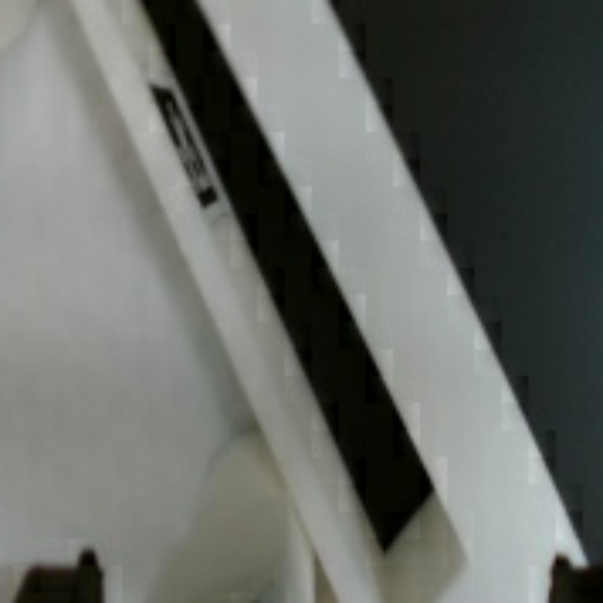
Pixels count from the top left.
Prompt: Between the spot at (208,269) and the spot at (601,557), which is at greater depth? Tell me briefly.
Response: I'd go with the spot at (601,557).

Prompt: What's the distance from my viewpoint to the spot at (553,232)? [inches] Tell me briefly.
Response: Close to 5.5 inches.

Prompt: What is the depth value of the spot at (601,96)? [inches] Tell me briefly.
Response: Approximately 5.4 inches.

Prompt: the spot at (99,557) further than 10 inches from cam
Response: no

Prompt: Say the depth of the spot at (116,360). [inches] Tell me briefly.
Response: The camera is 5.8 inches from the spot at (116,360).

